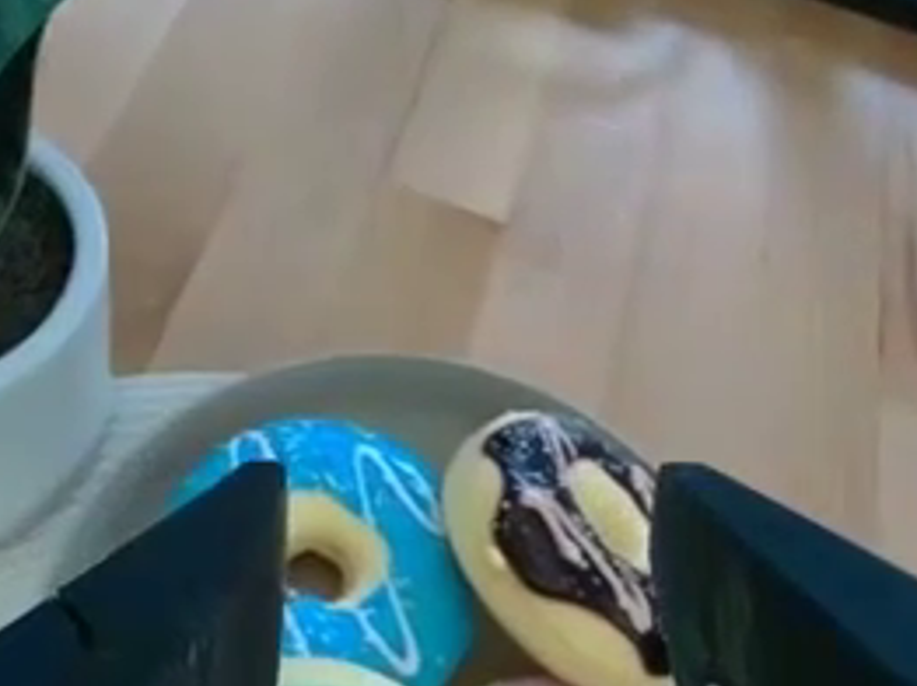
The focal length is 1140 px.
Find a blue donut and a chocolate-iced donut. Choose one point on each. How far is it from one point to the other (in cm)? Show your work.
Blue donut: pixel (390, 624), depth: about 28.8 cm
Chocolate-iced donut: pixel (547, 488), depth: about 28.5 cm
Offset across the image: about 5.3 cm
Depth offset = 28.8 - 28.5 = 0.3 cm
Total distance = sqrt(offset across the image^2 + depth offset^2) = sqrt(5.3^2 + 0.3^2) = 5.3 cm
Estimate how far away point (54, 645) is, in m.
0.067
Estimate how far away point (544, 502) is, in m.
0.279
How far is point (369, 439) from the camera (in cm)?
31.7
